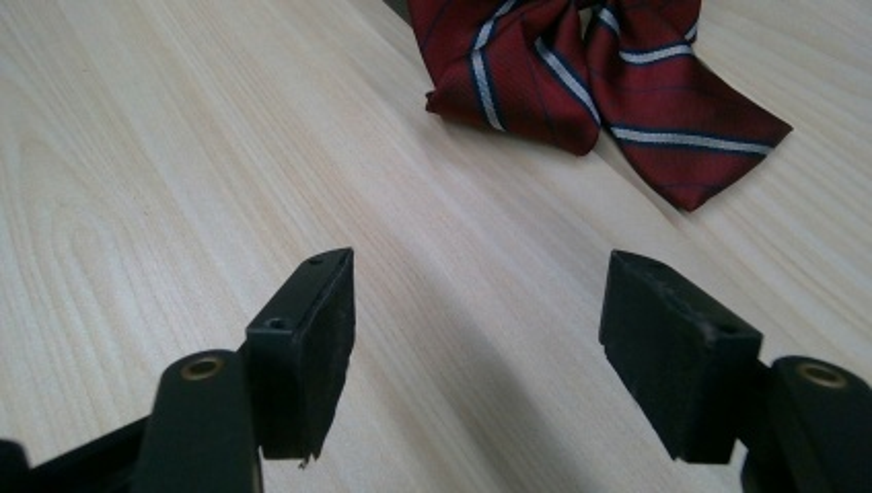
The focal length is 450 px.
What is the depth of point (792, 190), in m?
0.172
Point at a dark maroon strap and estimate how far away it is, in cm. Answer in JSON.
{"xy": [537, 83], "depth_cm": 16.0}
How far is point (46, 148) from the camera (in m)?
0.181
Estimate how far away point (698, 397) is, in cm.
6.9
